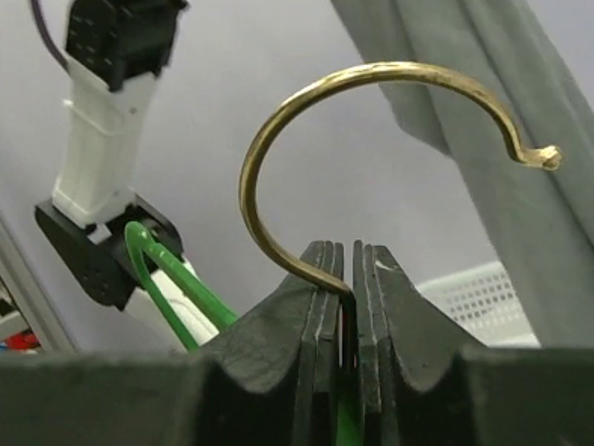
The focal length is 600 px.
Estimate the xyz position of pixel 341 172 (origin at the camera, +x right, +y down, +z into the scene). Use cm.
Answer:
(6.6, -7.4, 86.6)

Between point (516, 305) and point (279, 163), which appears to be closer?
point (516, 305)

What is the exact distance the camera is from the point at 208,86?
825 mm

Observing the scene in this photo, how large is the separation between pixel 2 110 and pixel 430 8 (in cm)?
64.2

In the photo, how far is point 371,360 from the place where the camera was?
85 millimetres

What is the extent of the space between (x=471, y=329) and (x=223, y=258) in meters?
0.362

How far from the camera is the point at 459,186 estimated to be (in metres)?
0.894

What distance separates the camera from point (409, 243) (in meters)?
0.902

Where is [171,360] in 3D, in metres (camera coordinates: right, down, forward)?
(-0.007, 0.008, 0.035)

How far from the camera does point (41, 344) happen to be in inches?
32.38

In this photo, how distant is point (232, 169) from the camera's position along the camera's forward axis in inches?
33.46

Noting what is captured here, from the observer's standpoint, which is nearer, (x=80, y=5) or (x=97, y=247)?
(x=80, y=5)

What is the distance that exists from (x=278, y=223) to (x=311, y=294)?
30.04 inches

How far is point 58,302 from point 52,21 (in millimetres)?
377

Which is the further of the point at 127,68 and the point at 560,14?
the point at 560,14

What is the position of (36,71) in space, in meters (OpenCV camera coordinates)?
(-0.340, -0.200, 0.794)

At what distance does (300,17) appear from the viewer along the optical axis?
822 mm

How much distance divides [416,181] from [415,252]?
109mm

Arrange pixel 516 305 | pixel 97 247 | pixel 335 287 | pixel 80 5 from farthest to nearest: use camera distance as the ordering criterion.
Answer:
pixel 516 305
pixel 97 247
pixel 80 5
pixel 335 287

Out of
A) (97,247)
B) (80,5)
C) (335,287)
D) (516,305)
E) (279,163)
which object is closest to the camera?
(335,287)

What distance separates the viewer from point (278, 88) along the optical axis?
83.6 centimetres

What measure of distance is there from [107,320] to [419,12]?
0.660 metres

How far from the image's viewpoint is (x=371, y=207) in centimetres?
88.2
